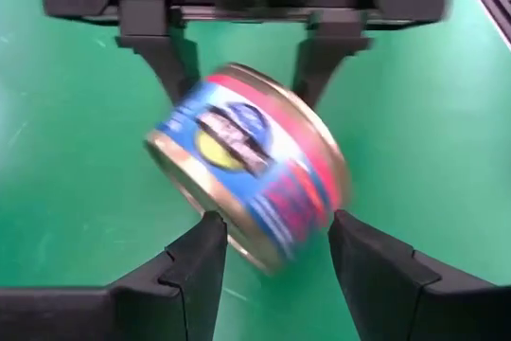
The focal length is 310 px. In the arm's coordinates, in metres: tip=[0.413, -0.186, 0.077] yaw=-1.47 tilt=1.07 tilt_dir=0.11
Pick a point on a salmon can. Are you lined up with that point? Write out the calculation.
Salmon can: at (242, 147)
Going straight down, the gripper lands at: (277, 226)
Gap right in the image ≈ -0.012 m
Gap up in the image ≈ 0.018 m
Image right, in the arm's axes = (cos(yaw), sin(yaw)) = (cos(-1.47), sin(-1.47)) = (0.101, -0.995)
Image up, in the arm's axes = (-sin(yaw), cos(yaw)) = (0.995, 0.101)
Move = gap right · image right + gap up · image up = -0.012 · (0.101, -0.995) + 0.018 · (0.995, 0.101) = (0.017, 0.014) m
New position = tip + move = (0.413, -0.186) + (0.017, 0.014) = (0.430, -0.172) m
Distance to move = √(0.017² + 0.014²) = 0.022 m
Lined up (within 0.02 m)? 0.022 ≥ 0.02, so no
